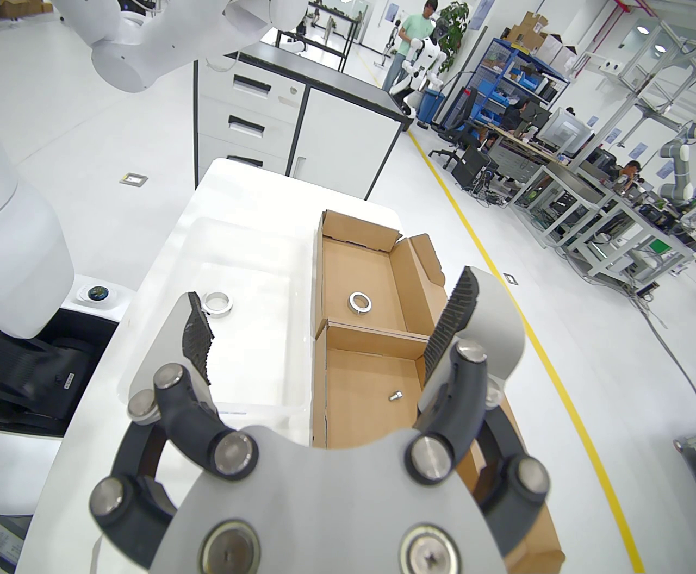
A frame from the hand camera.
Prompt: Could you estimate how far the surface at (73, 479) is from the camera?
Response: 252 millimeters

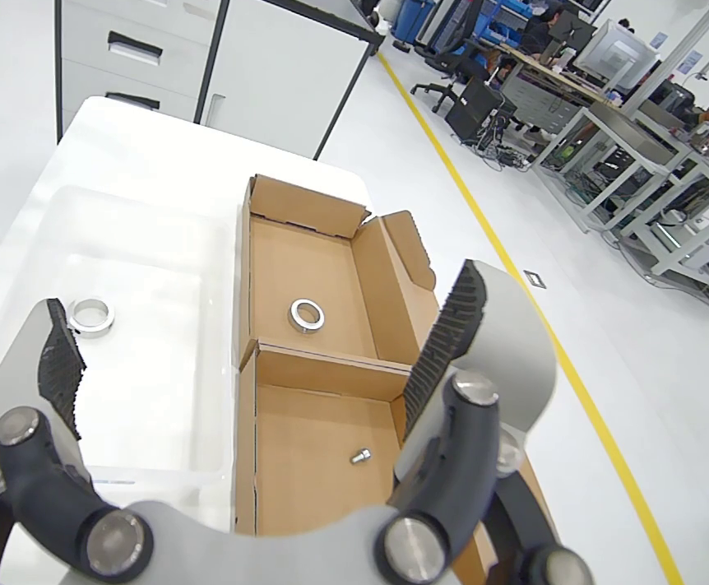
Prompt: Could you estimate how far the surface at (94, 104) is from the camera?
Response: 633 millimeters

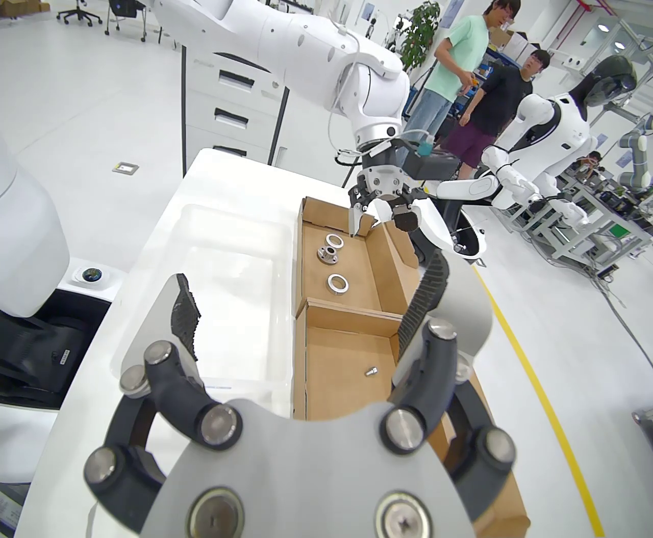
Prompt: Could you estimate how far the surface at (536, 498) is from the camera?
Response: 1045 millimeters

